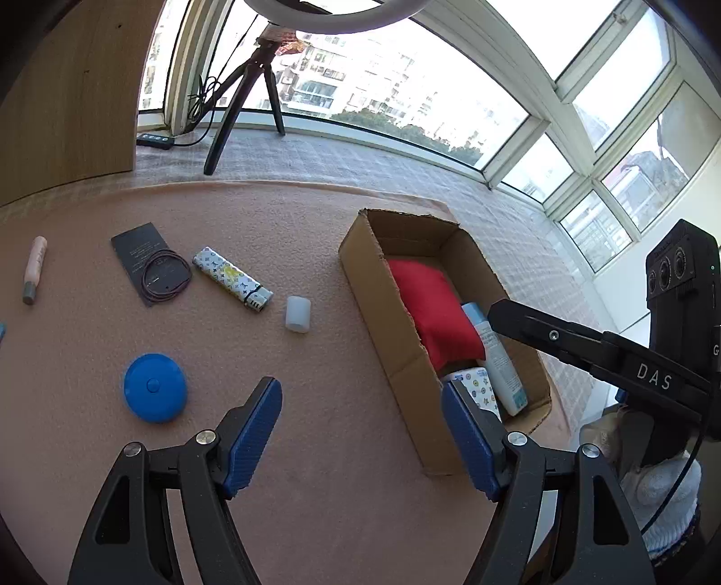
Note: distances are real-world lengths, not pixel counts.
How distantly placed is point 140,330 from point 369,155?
541 millimetres

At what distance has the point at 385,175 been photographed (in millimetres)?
508

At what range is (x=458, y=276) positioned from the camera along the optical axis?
377 millimetres

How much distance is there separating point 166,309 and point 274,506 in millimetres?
182

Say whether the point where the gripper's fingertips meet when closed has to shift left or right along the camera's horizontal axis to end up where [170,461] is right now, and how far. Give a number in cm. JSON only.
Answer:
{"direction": "left", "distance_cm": 5.8}

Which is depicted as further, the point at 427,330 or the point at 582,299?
the point at 582,299

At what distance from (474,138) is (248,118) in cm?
68.4

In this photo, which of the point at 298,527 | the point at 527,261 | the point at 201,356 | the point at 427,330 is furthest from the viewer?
the point at 527,261

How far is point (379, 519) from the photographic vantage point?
17.9 centimetres

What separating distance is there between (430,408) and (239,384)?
153 mm

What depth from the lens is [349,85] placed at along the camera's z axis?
450 millimetres

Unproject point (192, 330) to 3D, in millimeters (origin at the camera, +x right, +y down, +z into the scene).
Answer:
(-139, 20, 201)

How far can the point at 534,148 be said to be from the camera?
32.01 inches

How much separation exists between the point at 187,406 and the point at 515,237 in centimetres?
82.7

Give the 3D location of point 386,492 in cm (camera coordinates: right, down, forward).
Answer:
(2.3, 15.8, 19.6)

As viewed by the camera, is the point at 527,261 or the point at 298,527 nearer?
the point at 298,527

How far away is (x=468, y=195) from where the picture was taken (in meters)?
0.68

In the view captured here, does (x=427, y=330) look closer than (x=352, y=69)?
Yes

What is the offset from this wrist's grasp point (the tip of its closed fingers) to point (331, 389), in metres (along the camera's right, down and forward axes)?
(-0.023, 0.037, 0.100)

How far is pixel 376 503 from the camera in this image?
18.7 cm

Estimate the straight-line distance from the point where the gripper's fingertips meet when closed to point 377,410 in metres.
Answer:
0.12

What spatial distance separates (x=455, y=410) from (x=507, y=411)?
0.793 feet

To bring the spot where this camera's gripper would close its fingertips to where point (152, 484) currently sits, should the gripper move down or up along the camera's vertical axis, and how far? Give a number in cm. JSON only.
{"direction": "down", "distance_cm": 1.9}

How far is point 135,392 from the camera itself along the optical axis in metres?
0.14

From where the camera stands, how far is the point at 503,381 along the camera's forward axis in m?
0.28

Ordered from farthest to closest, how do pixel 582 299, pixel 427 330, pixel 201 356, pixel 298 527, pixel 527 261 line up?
pixel 582 299 → pixel 527 261 → pixel 427 330 → pixel 201 356 → pixel 298 527

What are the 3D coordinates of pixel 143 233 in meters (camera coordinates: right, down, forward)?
(-0.226, -0.077, 0.218)
